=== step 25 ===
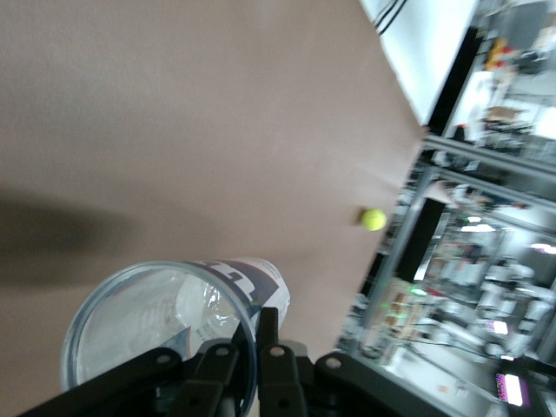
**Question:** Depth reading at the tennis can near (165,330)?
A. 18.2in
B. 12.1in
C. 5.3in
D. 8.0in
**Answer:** D. 8.0in

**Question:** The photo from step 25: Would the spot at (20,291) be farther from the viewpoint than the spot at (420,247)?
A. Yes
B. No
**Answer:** B. No

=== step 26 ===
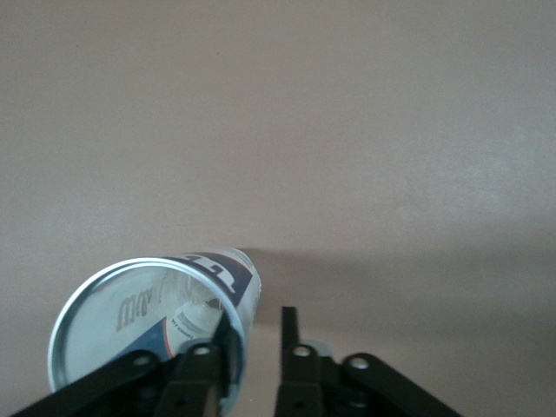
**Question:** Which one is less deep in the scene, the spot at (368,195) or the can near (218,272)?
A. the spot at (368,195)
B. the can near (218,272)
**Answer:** B. the can near (218,272)

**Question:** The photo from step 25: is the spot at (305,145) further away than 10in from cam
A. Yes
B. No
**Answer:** A. Yes

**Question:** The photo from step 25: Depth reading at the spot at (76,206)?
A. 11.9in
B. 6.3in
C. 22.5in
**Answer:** A. 11.9in

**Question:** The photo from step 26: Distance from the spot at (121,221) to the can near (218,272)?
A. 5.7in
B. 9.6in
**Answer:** B. 9.6in

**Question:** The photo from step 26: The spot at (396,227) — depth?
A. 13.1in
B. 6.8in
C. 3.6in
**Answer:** A. 13.1in

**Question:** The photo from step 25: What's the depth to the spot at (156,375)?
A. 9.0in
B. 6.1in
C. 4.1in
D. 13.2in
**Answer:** C. 4.1in

